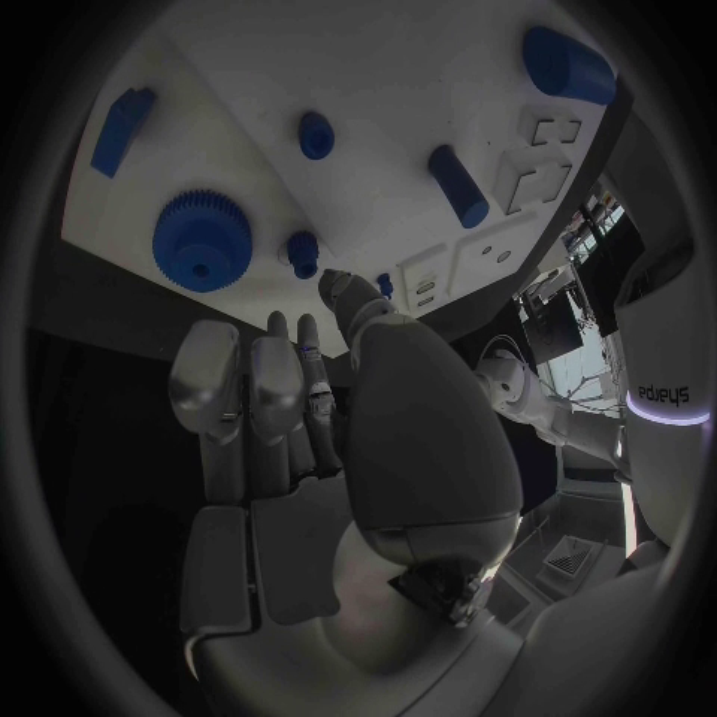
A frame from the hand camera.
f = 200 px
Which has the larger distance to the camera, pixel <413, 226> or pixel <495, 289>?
pixel <495, 289>
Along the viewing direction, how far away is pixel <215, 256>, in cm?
8.8 centimeters
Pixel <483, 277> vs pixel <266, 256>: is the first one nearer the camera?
no
